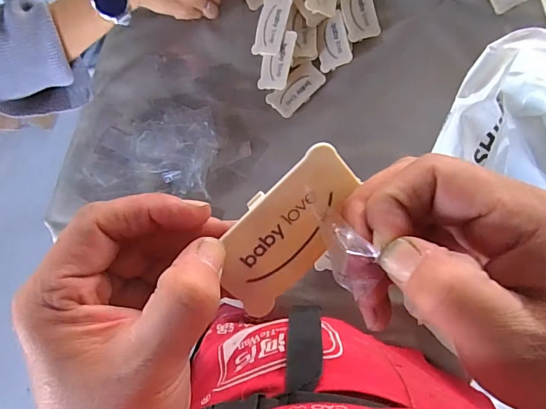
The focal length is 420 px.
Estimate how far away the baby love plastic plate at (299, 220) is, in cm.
18.0
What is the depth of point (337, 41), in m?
0.55
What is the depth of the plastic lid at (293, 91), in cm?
55.7
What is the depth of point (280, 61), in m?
0.55
